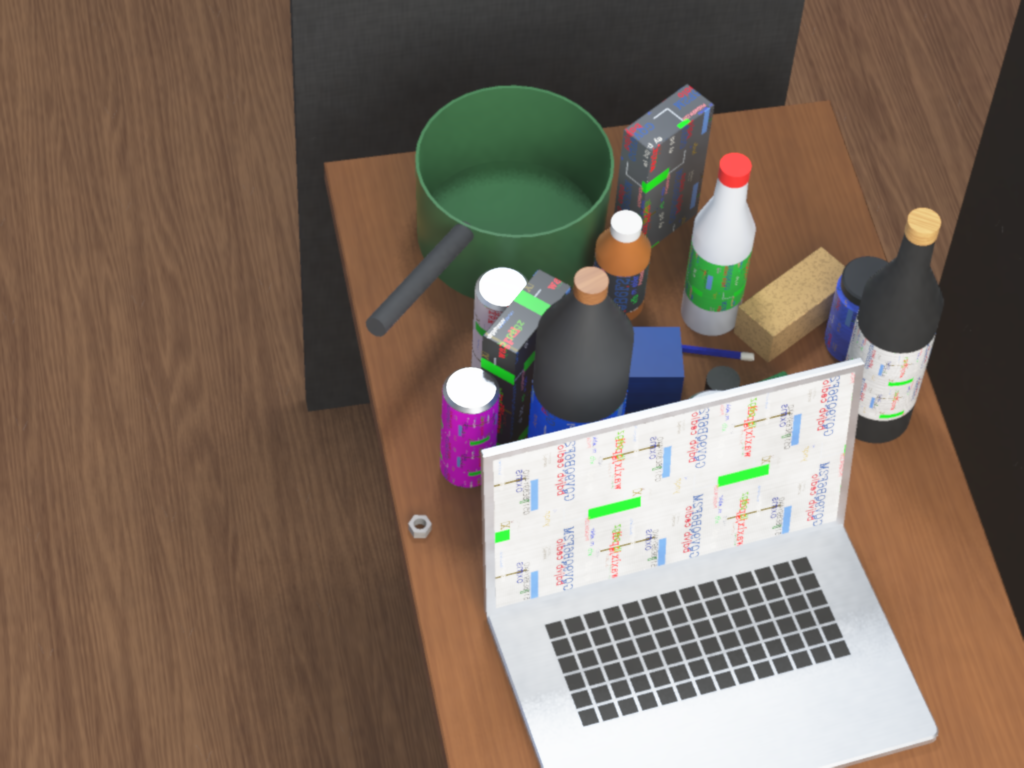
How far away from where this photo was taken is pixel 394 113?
290.9cm

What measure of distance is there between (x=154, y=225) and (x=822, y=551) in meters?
1.370

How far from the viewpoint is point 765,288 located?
2.597m

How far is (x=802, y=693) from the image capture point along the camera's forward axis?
2.367 metres

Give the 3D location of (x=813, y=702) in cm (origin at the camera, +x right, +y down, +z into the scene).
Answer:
(27.6, 29.2, 236.2)

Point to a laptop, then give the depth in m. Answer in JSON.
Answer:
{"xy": [690, 589], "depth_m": 2.426}

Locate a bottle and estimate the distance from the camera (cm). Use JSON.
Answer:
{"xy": [897, 332], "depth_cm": 240.0}

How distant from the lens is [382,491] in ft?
10.765

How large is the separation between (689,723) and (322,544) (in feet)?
3.211

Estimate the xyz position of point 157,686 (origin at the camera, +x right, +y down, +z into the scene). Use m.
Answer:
(-0.427, 0.364, 3.105)

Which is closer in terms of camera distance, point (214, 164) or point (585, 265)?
point (585, 265)

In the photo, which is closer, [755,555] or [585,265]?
[755,555]

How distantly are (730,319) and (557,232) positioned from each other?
0.205 m

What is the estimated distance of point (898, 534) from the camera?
248.7 cm

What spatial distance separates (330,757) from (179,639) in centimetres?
24.6

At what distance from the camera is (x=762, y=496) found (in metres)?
2.407

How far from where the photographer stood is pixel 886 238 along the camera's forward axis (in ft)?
11.673

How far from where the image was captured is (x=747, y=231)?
8.212ft

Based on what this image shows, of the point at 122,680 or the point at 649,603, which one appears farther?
the point at 122,680
